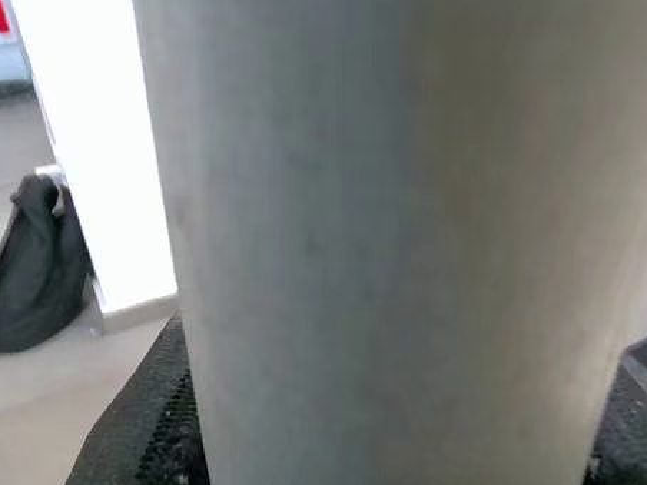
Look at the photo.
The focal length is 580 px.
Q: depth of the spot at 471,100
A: 45 mm.
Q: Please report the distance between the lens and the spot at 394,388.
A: 57 mm.
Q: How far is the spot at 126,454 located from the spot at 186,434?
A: 6 mm.
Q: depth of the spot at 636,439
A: 64 mm.
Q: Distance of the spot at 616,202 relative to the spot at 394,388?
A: 27 mm.
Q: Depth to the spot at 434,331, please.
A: 54 mm.
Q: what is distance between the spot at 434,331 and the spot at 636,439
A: 29 mm.
